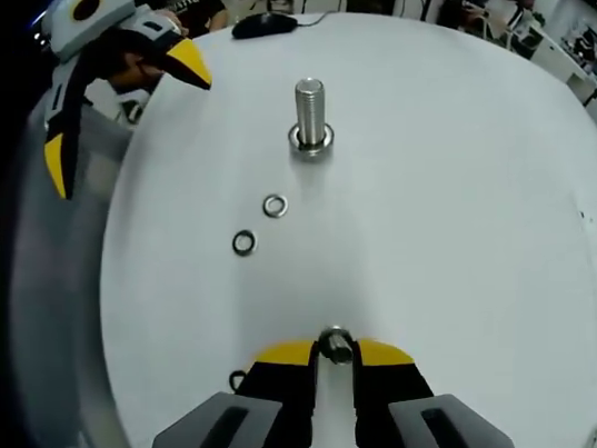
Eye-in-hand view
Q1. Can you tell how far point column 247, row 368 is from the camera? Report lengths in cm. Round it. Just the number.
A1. 14

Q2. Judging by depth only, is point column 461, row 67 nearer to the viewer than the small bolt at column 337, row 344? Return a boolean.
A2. false

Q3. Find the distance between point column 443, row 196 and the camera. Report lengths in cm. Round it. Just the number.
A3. 17

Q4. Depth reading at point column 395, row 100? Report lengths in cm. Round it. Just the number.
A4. 21

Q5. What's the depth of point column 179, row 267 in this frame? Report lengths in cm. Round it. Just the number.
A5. 17

